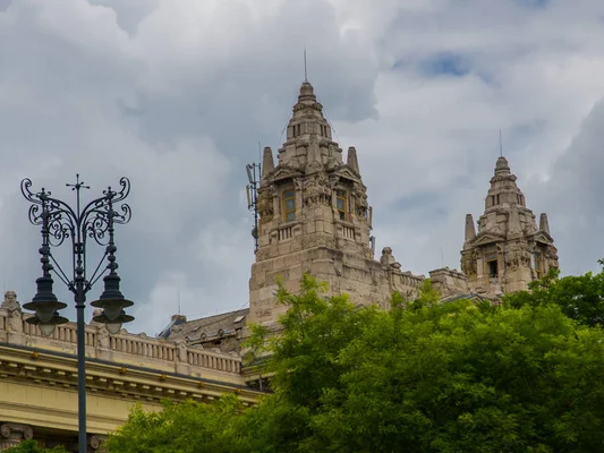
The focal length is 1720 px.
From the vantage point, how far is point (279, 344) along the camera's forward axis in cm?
5165

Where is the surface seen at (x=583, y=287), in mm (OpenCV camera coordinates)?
(9260, 1998, 56684)

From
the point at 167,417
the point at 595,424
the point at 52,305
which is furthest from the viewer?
the point at 167,417

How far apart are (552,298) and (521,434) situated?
13104 millimetres

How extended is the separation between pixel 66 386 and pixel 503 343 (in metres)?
19.5

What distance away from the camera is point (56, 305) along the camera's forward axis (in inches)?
1352

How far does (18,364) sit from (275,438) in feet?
41.5

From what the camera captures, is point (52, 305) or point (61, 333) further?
point (61, 333)

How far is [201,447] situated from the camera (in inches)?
1990

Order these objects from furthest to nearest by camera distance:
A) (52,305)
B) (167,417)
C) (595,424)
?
(167,417)
(595,424)
(52,305)

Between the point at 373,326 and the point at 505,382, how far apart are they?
4345mm

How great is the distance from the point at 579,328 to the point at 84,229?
19.7 metres

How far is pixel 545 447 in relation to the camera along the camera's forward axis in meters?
43.9

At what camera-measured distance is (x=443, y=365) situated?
45743 mm

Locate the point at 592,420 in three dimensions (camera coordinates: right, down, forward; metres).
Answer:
(7.45, 4.99, 44.17)

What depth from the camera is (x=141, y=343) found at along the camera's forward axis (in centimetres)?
6409

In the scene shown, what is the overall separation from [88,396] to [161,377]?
3.45 m

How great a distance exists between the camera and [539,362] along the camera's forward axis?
46.1 m

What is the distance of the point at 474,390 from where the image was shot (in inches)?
1762

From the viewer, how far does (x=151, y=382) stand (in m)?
63.1

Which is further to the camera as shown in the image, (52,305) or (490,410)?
(490,410)

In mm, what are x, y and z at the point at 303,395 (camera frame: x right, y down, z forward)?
(32, 4855, 49251)
